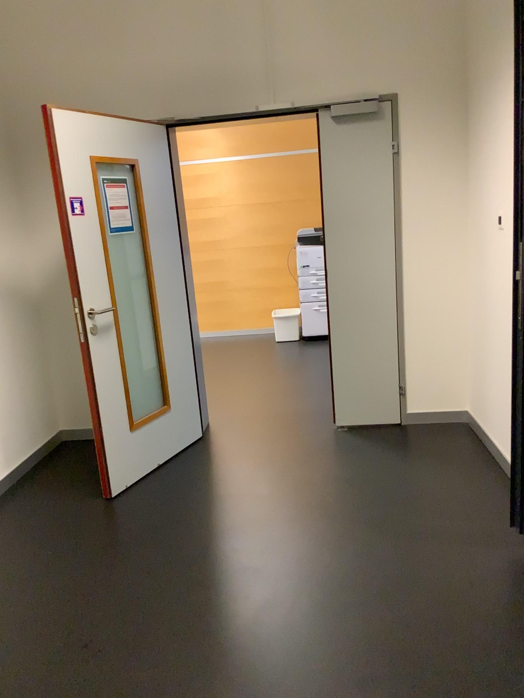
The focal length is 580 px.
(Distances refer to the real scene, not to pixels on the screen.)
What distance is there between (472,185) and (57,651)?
10.00 feet

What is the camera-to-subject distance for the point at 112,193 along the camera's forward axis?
10.1 ft

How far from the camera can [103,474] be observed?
3.06 metres

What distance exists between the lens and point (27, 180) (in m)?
3.60

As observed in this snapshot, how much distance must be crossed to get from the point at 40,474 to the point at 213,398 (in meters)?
1.58

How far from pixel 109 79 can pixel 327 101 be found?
4.38ft

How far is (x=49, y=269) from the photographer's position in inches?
148

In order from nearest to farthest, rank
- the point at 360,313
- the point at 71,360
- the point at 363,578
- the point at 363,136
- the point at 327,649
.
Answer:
the point at 327,649, the point at 363,578, the point at 363,136, the point at 360,313, the point at 71,360

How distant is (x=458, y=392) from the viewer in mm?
3723

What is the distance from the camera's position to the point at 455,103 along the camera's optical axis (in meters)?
3.39

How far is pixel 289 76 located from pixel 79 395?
8.24 ft

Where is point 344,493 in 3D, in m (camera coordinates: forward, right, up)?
(2.92, 0.42, -0.77)

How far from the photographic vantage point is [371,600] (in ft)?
6.83

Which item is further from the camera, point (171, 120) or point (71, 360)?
point (71, 360)

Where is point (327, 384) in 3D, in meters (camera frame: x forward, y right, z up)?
(4.68, 0.54, -0.35)

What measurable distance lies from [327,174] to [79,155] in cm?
147

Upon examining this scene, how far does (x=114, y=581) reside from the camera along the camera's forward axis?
2.36m

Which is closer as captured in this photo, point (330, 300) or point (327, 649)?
point (327, 649)

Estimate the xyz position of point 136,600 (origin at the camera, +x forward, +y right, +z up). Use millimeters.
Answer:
(2229, -480, -999)

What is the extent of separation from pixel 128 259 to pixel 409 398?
2.01 metres

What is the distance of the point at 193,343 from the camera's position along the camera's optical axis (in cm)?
390

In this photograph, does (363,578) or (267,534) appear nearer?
(363,578)

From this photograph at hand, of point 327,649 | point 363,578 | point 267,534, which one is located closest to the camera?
point 327,649
